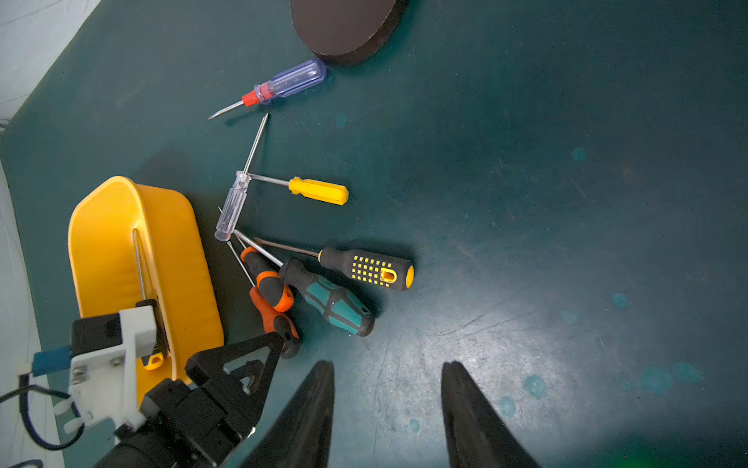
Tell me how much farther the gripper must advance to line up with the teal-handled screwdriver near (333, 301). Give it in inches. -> About 5 inches along the axis.
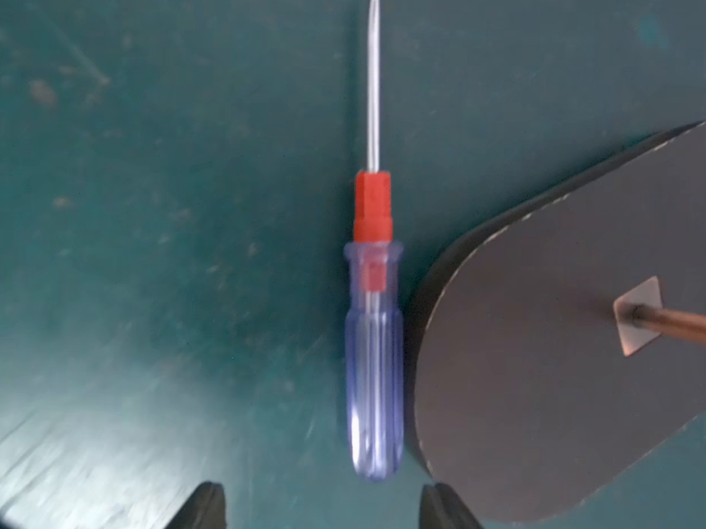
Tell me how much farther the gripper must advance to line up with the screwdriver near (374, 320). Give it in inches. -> About 2 inches along the axis.
